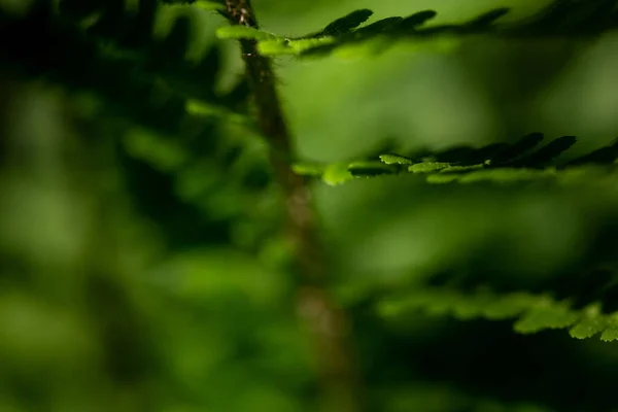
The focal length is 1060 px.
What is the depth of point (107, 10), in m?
0.232
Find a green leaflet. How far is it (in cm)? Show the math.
Pixel: (243, 33)
Edges: (216, 31), (276, 36)
Size in the image = sqrt((276 - 216)^2 + (36 - 31)^2) = 60 px
Real size ≈ 1.1 cm
Distance = focal length * real size / size in the image = 1060 * 1.1 / 60 = 19.4 cm
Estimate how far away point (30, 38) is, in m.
0.251
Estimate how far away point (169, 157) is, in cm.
27.7
